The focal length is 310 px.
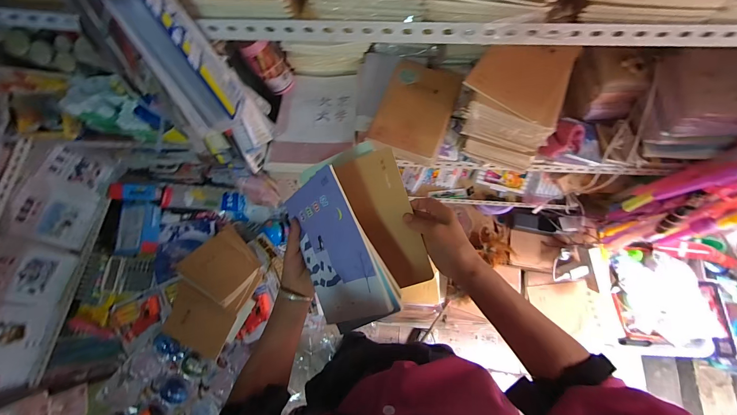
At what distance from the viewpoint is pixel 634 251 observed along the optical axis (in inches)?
46.18

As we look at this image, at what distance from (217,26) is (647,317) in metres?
1.483

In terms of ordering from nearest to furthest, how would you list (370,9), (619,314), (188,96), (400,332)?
(370,9) < (188,96) < (619,314) < (400,332)

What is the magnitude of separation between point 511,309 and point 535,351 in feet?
0.189

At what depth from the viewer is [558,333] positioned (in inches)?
14.50

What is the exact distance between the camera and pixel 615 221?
0.904m

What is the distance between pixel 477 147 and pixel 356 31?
0.388 metres

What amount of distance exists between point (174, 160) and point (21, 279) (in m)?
0.527

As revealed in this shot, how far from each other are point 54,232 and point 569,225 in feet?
5.443

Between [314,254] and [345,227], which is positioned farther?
[314,254]

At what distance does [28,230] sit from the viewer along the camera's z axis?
0.916 metres

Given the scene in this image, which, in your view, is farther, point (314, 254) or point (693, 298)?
point (693, 298)

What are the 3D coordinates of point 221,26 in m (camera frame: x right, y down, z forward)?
(-0.190, -0.234, 0.408)

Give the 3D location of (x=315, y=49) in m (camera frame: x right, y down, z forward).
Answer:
(-0.119, -0.354, 0.707)

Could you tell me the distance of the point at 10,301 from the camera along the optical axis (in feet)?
2.894

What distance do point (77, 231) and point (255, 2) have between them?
109.2cm

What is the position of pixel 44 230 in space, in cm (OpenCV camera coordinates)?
(-97.9, 7.0, 94.9)

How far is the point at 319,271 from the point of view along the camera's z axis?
19.03 inches

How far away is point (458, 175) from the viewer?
3.156ft

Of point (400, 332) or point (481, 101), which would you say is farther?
point (400, 332)

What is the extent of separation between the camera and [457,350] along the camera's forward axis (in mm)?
1315

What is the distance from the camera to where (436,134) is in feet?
2.062

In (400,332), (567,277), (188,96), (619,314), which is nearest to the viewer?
(188,96)
